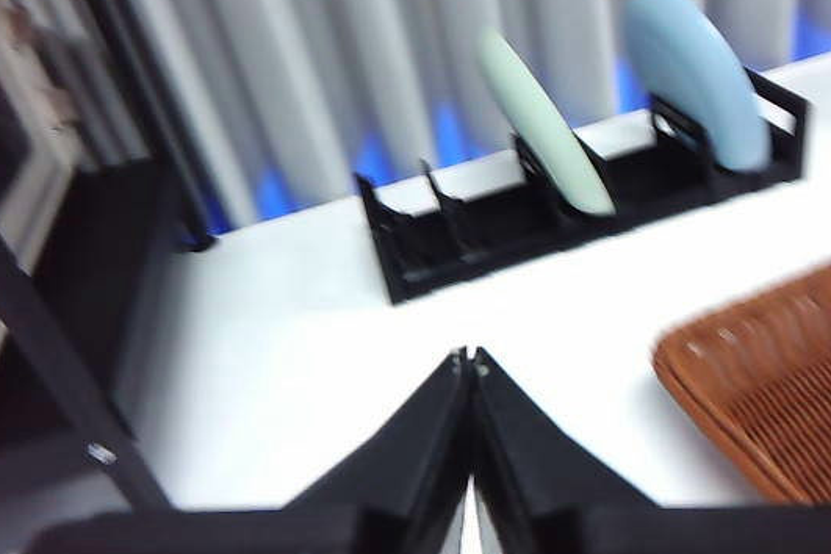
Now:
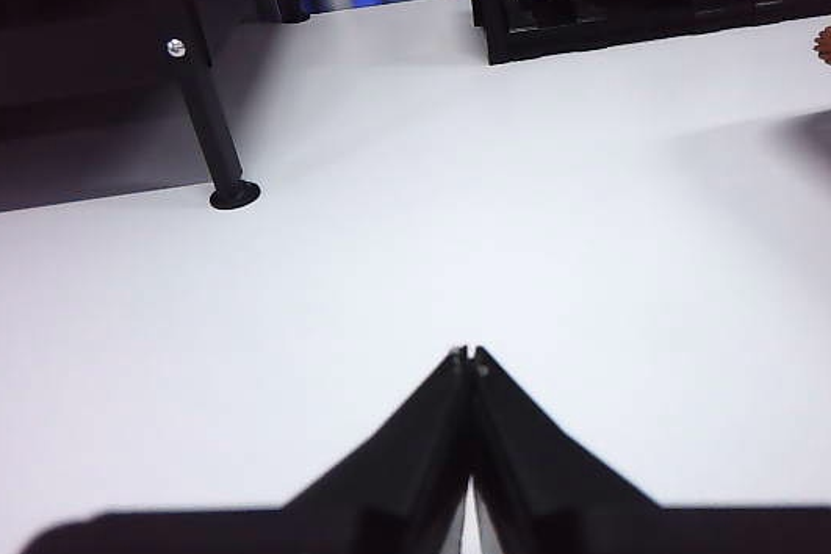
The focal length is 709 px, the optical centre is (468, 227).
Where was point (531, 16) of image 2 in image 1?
[424, 247]
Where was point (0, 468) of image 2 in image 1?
out of view
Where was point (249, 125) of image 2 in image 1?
[175, 414]
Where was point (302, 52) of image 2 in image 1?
[214, 287]
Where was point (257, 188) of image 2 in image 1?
hidden
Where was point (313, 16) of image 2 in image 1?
[222, 238]
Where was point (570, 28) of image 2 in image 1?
[458, 263]
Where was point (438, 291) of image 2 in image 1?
out of view
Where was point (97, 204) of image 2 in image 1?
hidden
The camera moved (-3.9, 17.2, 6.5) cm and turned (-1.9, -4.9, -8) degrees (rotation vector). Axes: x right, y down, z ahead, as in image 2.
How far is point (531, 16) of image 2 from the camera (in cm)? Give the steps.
Same point in image 1: (424, 247)
Lens distortion: small
Corrected for the turn = (424, 247) rotated by (1.9, 4.9, 8) degrees = (484, 221)
Disparity in y = 221 - 16 = 205 px
Pixels from centre = 221 - 227 = -6 px
Depth = (focal length * move down - pixels from centre * move ahead) / disparity = (709 * 17.2 - (-6) * 6.5) / 205 = (12194.8 - (-39)) / 205 = 12233.8 / 205 = 59.7 cm
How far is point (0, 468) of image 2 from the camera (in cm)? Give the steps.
Same point in image 1: out of view, so can't triangulate
Estimated depth: about 26.3 cm
